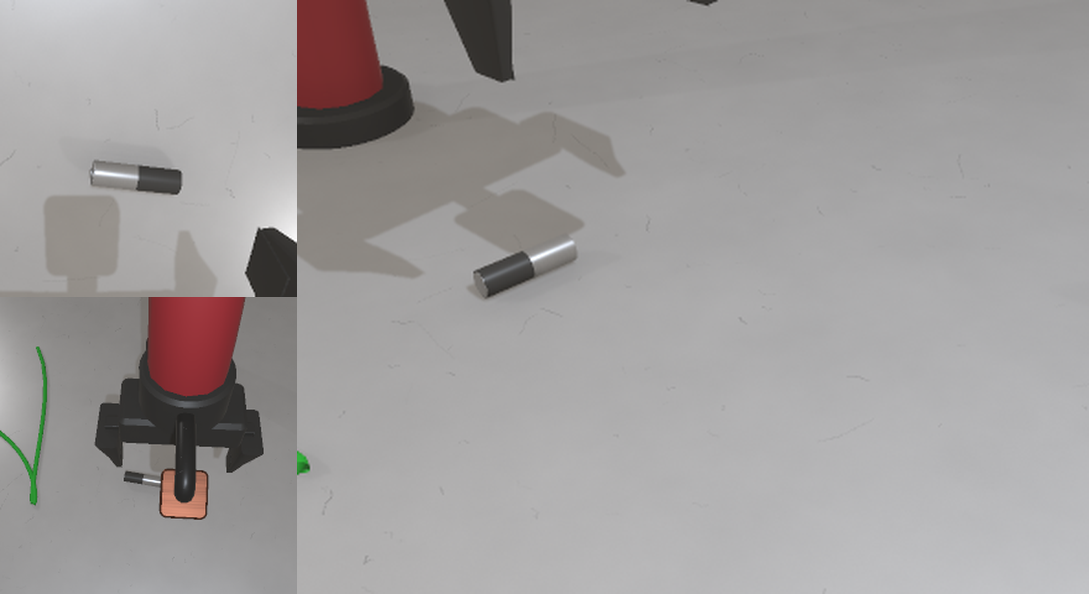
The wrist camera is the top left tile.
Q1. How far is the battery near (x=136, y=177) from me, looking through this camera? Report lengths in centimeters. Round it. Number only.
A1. 23

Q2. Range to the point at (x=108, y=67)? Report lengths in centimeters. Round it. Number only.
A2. 22

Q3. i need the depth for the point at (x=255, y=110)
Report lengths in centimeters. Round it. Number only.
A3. 24

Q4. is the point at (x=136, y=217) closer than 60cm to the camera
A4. Yep

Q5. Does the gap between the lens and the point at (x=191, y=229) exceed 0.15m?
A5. Yep

